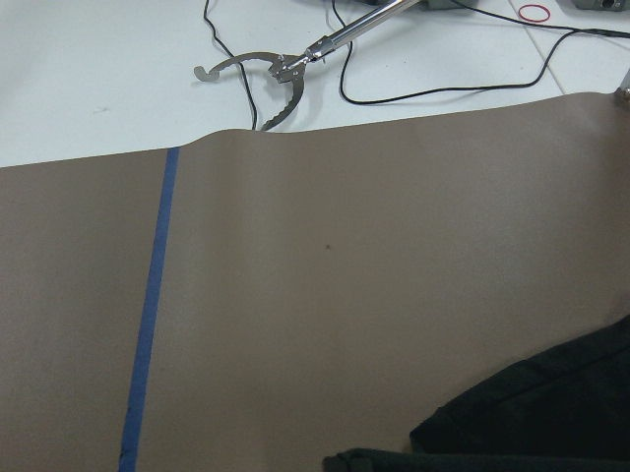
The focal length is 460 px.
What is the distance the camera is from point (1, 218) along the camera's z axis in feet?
1.193

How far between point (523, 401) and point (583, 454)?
0.035 meters

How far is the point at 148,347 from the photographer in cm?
28.9

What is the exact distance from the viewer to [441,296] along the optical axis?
0.948 ft

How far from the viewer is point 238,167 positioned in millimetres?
365

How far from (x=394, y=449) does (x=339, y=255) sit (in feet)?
0.413

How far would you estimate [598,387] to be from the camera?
0.244 meters

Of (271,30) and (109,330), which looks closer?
(109,330)

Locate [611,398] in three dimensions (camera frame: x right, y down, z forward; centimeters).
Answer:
(15.5, 8.4, 23.9)

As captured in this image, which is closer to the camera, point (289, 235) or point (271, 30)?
point (289, 235)

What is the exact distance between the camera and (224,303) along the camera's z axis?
30.1cm

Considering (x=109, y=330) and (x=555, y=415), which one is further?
(x=109, y=330)

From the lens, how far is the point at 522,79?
1.808ft

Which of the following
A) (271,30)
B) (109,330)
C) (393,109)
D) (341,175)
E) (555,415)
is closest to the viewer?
(555,415)

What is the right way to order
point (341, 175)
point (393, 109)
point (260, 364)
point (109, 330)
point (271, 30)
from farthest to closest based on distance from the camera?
1. point (271, 30)
2. point (393, 109)
3. point (341, 175)
4. point (109, 330)
5. point (260, 364)

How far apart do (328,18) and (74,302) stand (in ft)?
1.751

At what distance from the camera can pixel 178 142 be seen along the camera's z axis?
1.789 ft

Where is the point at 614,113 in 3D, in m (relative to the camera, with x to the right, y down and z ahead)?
(0.235, -0.098, 0.358)

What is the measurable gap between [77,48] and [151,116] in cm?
21.9

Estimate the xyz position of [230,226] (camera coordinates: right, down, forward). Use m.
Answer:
(-0.062, -0.009, 0.335)

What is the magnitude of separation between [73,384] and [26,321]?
0.065 meters

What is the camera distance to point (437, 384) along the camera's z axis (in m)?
0.259

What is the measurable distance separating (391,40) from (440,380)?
495 mm
